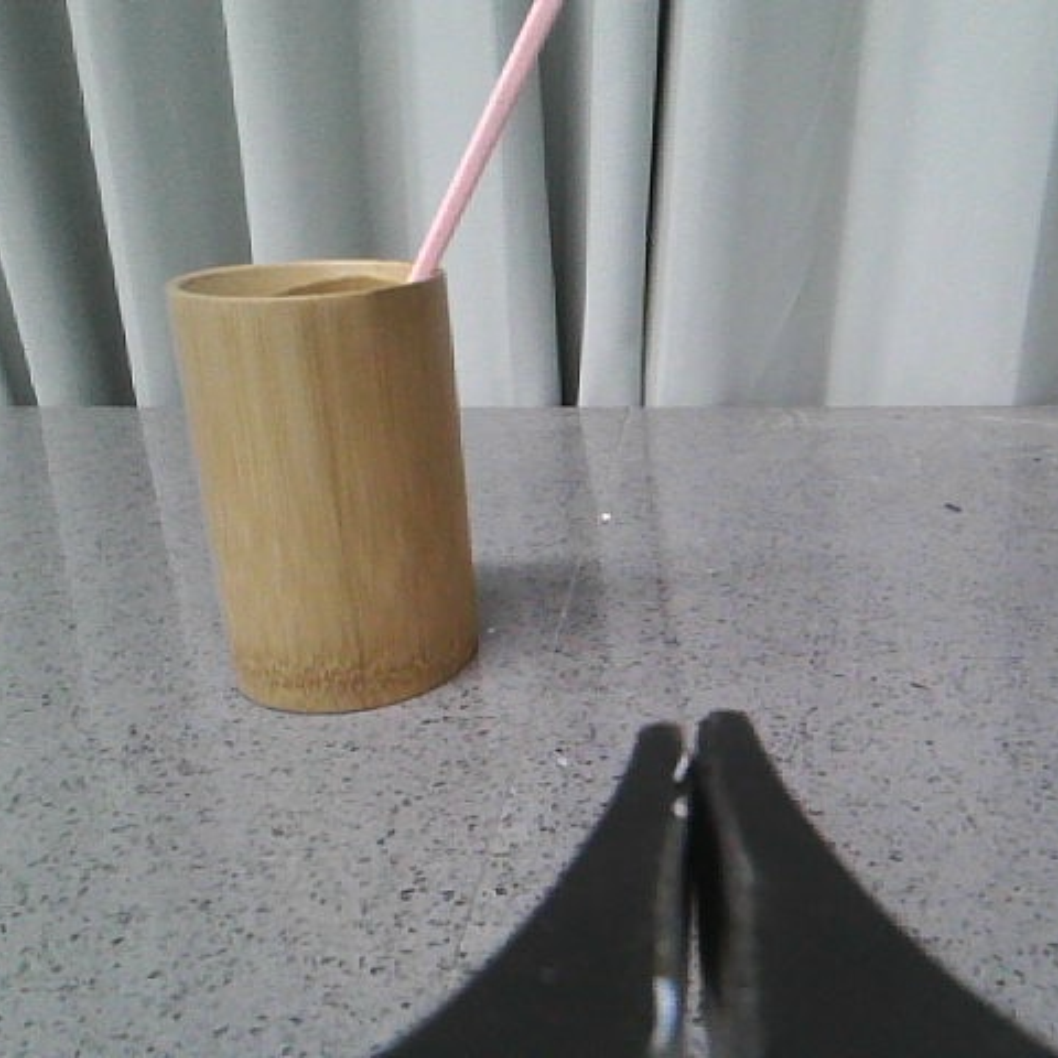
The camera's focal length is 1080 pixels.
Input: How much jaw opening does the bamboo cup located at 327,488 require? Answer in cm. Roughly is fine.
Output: About 7 cm.
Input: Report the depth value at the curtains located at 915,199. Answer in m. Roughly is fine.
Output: About 0.67 m from the camera.
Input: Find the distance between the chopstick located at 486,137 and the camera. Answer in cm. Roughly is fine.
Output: Close to 33 cm.
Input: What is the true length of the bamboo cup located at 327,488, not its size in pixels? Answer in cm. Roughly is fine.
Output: close to 15 cm
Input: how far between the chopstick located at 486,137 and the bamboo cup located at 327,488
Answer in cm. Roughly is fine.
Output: 11 cm or so.
